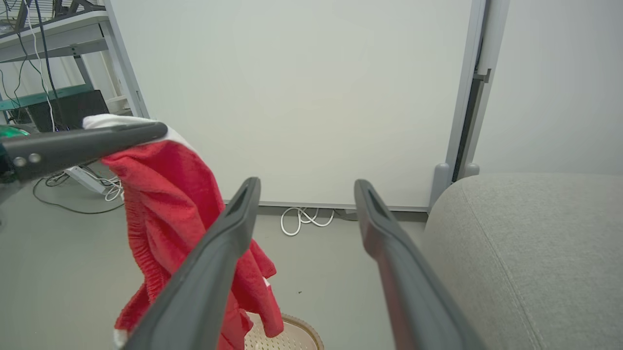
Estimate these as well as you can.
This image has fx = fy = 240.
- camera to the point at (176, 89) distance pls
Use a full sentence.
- The photo places the point at (176, 89) at a depth of 0.739 meters.
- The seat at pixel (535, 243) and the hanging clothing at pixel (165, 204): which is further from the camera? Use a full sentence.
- Of the seat at pixel (535, 243) and the hanging clothing at pixel (165, 204), the more remote from the camera is the seat.
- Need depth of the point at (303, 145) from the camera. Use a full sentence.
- The point at (303, 145) appears at a camera distance of 0.751 meters.
